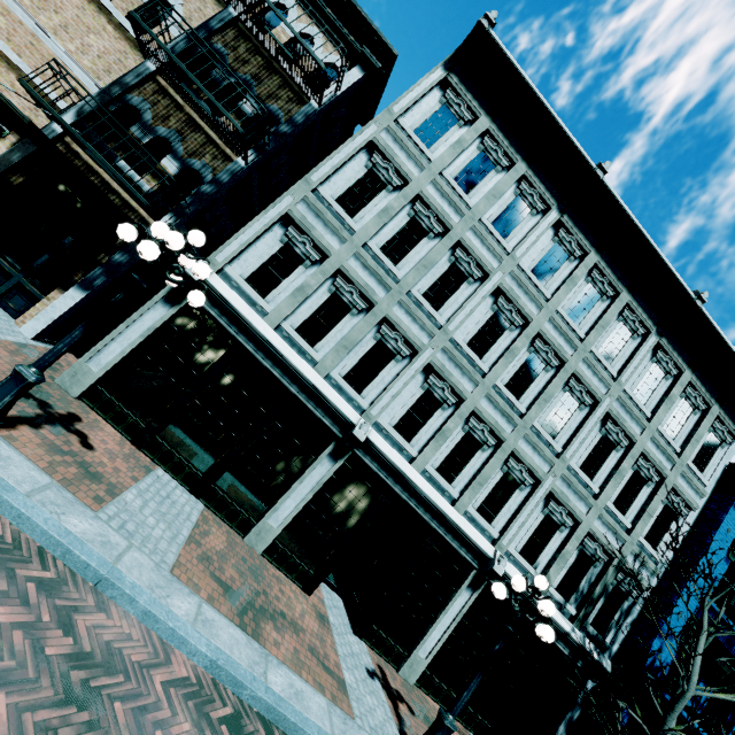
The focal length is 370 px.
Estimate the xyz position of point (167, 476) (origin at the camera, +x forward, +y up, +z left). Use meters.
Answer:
(7.73, -2.28, 4.22)

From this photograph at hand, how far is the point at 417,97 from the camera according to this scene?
381 inches

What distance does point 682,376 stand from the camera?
11641 millimetres

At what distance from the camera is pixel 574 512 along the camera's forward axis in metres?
10.4

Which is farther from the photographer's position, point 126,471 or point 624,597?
point 624,597

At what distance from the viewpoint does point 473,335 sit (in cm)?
999

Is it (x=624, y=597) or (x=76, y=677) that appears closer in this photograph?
(x=76, y=677)

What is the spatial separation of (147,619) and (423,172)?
10448 millimetres

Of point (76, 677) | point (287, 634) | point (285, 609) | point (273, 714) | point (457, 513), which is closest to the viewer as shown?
point (76, 677)

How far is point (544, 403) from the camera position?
33.6 feet

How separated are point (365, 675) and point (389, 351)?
6855mm

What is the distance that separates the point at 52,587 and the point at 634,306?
14.3 m

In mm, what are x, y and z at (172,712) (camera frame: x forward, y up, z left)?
(3627, -3406, 1921)

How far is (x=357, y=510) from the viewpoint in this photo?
348 inches

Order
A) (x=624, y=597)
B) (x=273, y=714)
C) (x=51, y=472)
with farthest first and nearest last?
(x=624, y=597) > (x=51, y=472) > (x=273, y=714)

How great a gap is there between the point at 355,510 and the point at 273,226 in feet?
23.1

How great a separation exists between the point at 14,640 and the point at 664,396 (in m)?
15.0

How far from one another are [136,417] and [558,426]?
10784mm

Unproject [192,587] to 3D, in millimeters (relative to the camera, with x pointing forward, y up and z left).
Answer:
(5316, -3182, 2534)

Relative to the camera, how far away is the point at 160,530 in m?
5.83

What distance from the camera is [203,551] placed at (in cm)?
640

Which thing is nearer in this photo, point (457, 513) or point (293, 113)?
point (457, 513)

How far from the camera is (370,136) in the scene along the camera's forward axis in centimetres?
929
